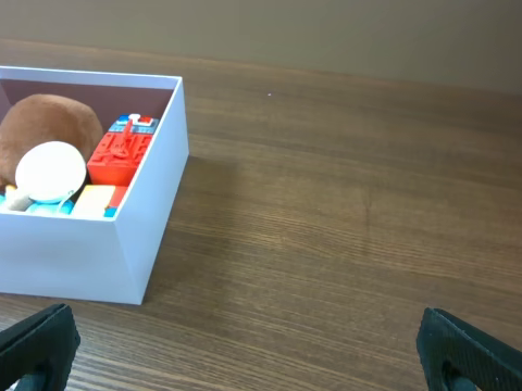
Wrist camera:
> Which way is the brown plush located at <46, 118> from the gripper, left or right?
Looks like left.
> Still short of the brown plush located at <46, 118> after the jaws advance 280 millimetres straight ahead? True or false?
False.
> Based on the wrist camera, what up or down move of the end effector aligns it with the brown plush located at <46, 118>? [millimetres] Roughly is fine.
Estimate: 8 millimetres up.
